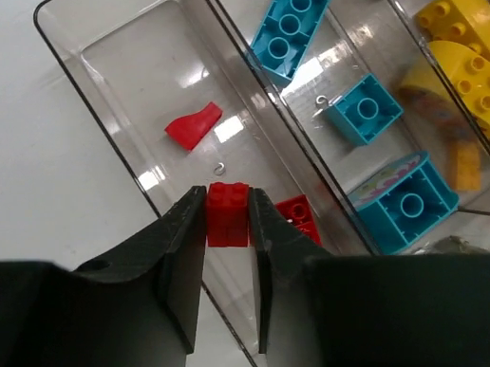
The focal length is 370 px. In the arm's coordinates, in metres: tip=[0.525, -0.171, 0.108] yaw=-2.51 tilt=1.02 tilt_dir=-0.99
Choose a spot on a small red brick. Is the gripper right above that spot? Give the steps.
Small red brick: pixel (228, 213)
Going straight down, the gripper lands at: (225, 194)
Gap right in the picture ~ 0.000 m
Gap up in the picture ~ -0.007 m
Picture right, in the arm's axes = (cos(yaw), sin(yaw)) = (cos(-2.51), sin(-2.51)) = (-0.807, -0.590)
Picture up, in the arm's axes = (-sin(yaw), cos(yaw)) = (0.590, -0.807)
Move = gap right * picture right + gap up * picture up = 0.000 * (-0.807, -0.590) + (-0.007) * (0.590, -0.807) = (-0.004, 0.006) m
Goal = tip + move = (0.525, -0.171) + (-0.004, 0.006) = (0.521, -0.165) m
Distance to move = sqrt((-0.004)**2 + 0.006**2) = 0.007 m
Lined up (within 0.02 m)? 0.007 < 0.02, so yes
